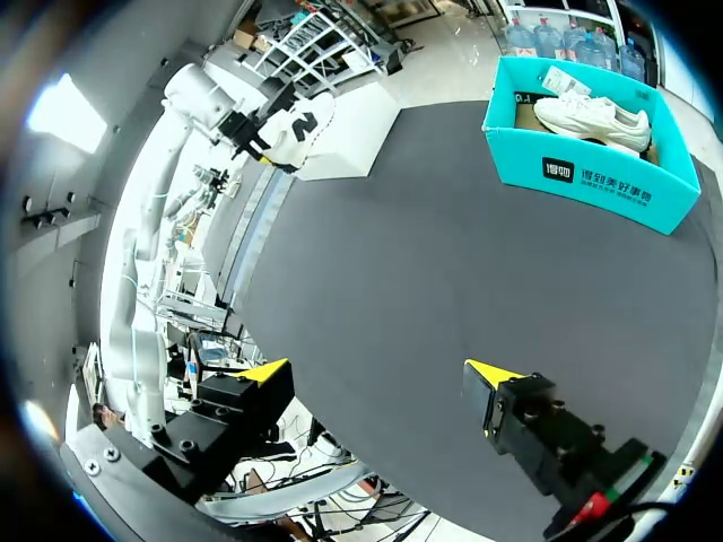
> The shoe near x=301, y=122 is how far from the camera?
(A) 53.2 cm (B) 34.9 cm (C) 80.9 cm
A
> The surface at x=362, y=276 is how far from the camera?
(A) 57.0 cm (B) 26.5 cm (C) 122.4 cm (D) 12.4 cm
A
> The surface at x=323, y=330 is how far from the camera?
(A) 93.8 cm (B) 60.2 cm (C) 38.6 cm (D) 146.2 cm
B
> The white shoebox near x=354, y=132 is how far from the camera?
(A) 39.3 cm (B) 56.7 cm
B
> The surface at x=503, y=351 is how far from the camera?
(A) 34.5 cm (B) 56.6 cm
A
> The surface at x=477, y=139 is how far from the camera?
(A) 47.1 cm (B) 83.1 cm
A
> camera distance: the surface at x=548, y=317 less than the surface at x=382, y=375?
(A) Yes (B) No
A
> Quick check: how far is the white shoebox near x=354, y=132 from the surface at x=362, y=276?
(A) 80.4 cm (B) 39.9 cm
B
